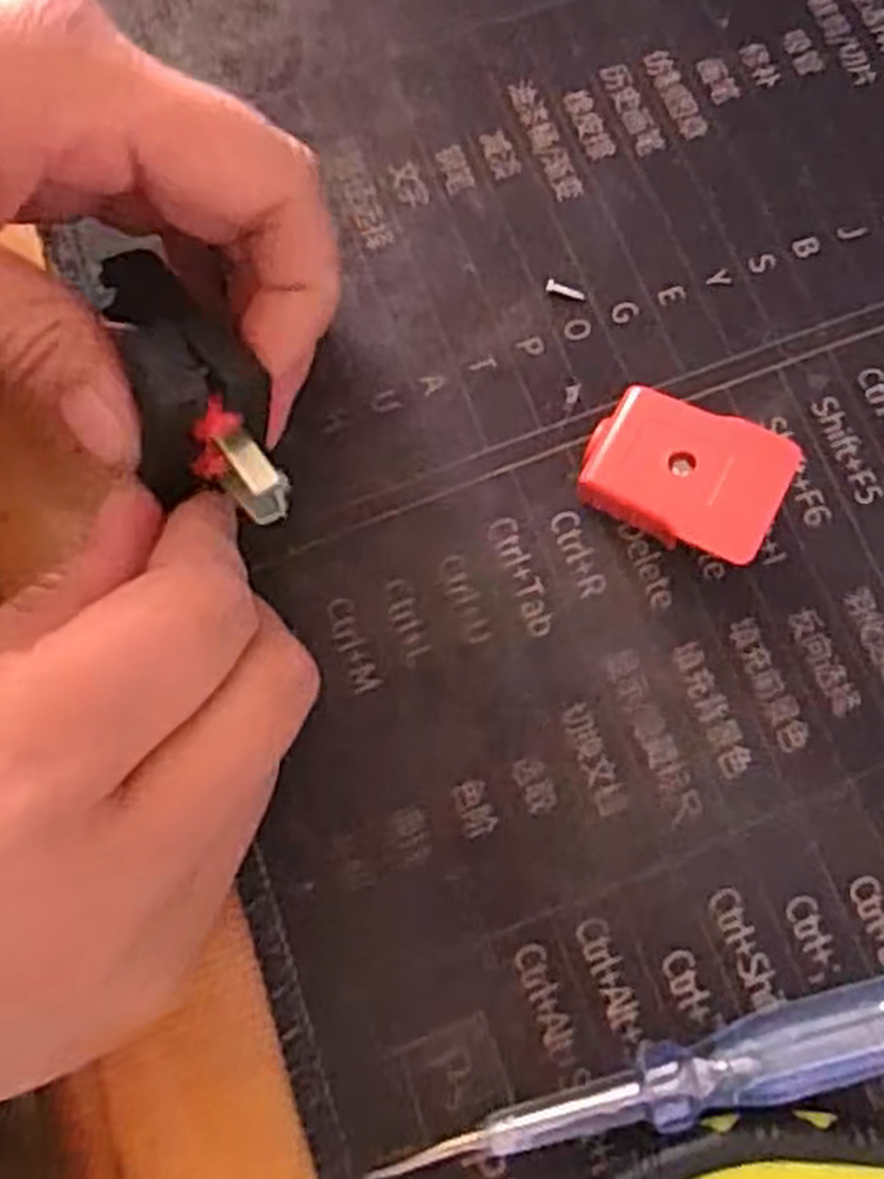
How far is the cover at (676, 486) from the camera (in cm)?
21.5
